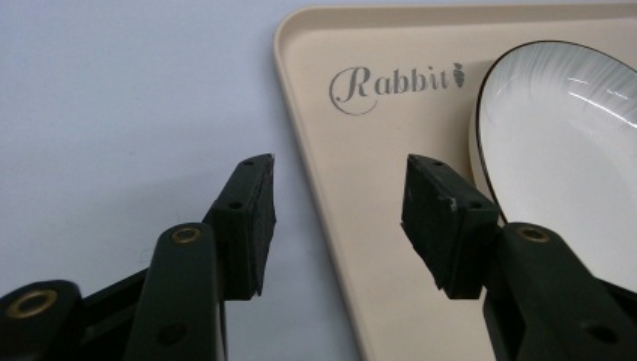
Identify whichever of pixel (451,39) and pixel (304,206) lies farther from the camera.
Pixel (451,39).
What is the depth separation between pixel (147,203) and pixel (329,161), the farther of the two, in inches?
1.1 in.
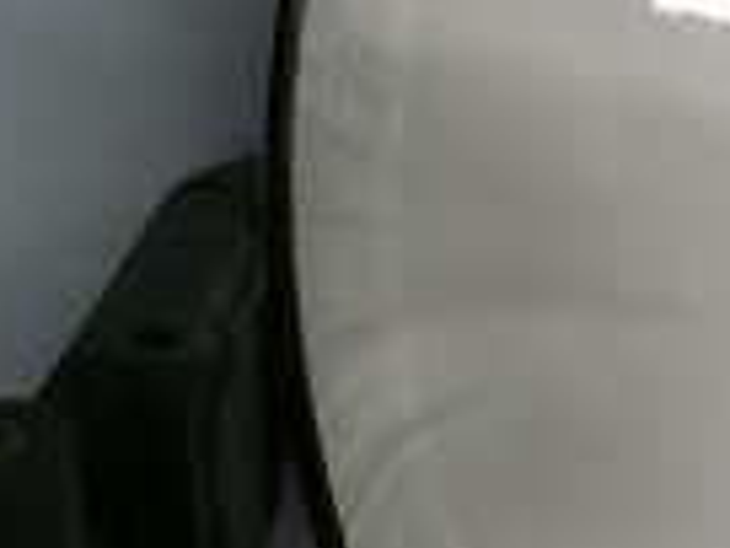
Identify whichever of pixel (158,271) and pixel (475,341) lies farther from the camera.
Pixel (475,341).
What is the depth separation between pixel (110,491) and pixel (110,137), the farther of the two, in inches?
1.5 in.
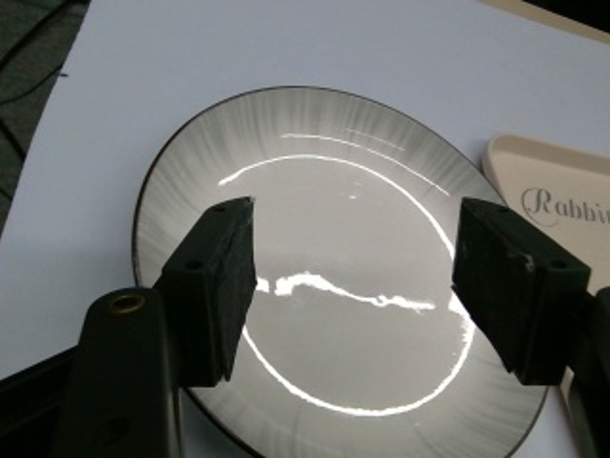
Identify whichever of pixel (0,416) and pixel (195,31) lies farther from the camera.
Pixel (195,31).
What is the depth separation between pixel (586,369) and pixel (328,155), the farther of the two, in inches?
6.1 in.
